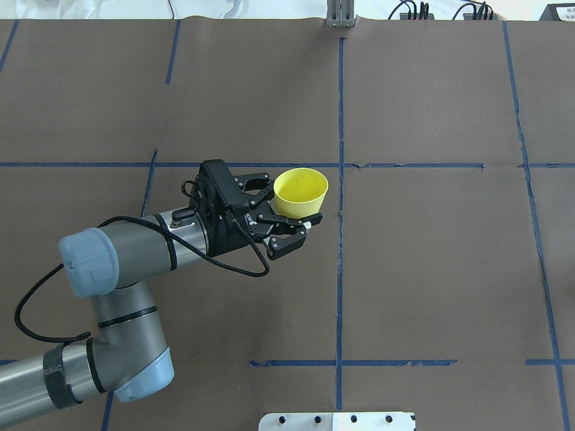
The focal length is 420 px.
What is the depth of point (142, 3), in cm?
120.1
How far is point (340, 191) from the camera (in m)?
0.872
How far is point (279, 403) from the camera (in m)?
0.732
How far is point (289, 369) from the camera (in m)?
0.752
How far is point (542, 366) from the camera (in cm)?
75.6
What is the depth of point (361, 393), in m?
0.738
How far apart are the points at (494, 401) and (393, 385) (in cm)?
17.9
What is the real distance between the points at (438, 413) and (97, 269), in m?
0.583
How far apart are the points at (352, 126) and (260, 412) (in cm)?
59.9
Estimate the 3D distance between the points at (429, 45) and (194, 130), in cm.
58.9
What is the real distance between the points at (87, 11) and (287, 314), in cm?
102.7
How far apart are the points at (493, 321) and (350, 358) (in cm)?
27.7
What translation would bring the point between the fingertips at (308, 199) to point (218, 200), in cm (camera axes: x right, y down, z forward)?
-8.8, 0.8, -17.1
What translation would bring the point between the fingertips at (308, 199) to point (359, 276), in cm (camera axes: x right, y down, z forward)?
8.5, 14.5, 15.5
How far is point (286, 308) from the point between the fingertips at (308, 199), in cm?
24.4
